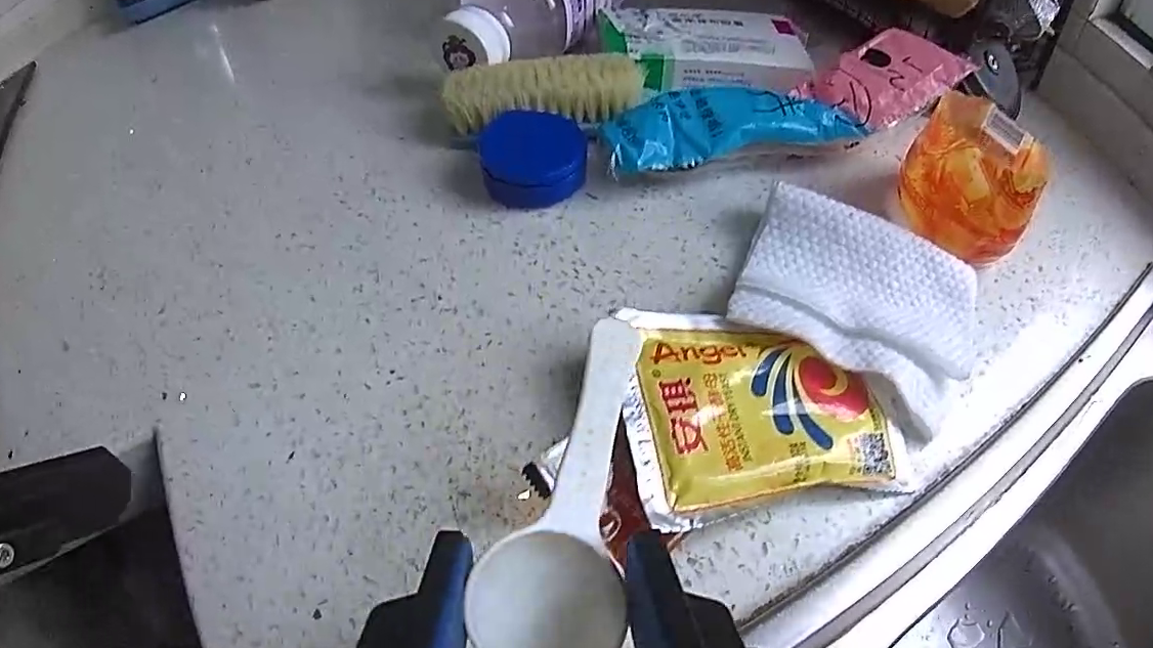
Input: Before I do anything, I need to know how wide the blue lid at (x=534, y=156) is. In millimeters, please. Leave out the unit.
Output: 42
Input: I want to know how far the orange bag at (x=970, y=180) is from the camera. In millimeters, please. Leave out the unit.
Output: 194
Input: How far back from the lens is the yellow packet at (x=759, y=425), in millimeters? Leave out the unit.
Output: 178
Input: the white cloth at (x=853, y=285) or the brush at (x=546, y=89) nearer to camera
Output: white cloth
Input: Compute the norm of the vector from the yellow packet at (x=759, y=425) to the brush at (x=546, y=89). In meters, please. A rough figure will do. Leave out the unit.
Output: 0.17
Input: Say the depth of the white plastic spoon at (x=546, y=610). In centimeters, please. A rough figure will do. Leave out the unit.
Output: 11
